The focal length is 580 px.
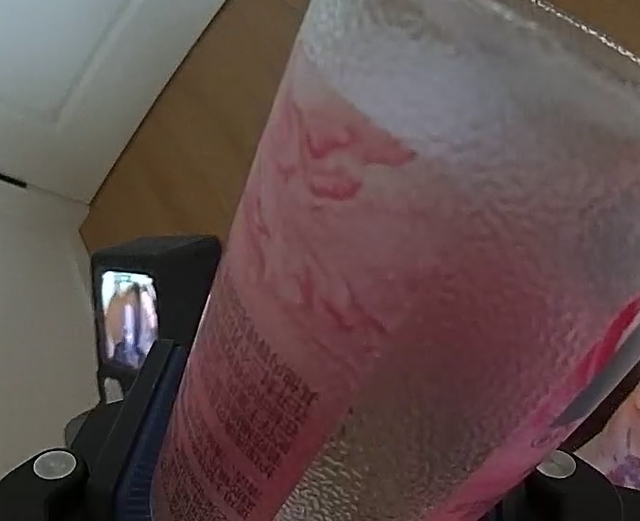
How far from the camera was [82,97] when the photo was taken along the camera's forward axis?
3.837 feet

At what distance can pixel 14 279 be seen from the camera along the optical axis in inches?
41.54

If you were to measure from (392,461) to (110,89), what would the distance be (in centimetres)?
128.9

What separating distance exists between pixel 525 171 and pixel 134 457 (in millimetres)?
69

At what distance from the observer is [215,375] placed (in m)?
0.07

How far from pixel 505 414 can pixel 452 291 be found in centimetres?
1.6

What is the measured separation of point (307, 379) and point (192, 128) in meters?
1.18

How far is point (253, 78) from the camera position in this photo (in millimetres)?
1095

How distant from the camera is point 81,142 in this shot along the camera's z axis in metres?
1.24

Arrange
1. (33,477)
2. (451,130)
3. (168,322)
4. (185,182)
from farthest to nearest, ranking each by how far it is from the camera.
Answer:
(185,182) > (168,322) > (33,477) > (451,130)

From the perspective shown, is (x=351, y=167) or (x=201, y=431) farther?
(x=201, y=431)

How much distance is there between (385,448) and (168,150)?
3.992 ft

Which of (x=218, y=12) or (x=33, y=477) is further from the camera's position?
(x=218, y=12)

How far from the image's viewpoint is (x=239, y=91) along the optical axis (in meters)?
1.11

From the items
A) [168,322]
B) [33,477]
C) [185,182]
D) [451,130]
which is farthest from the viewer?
[185,182]

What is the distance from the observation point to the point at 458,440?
6.1 centimetres

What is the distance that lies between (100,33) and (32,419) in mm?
788

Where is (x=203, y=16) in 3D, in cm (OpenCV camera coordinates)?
(-26.1, -54.7, 120.8)

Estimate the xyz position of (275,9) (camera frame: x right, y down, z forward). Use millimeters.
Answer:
(-89, -509, 1105)

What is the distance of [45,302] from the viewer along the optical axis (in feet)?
3.51

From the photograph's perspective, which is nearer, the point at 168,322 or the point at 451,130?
the point at 451,130

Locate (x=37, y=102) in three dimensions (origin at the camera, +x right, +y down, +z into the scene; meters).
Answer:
(-0.611, -0.332, 1.113)

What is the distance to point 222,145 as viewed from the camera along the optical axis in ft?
3.61
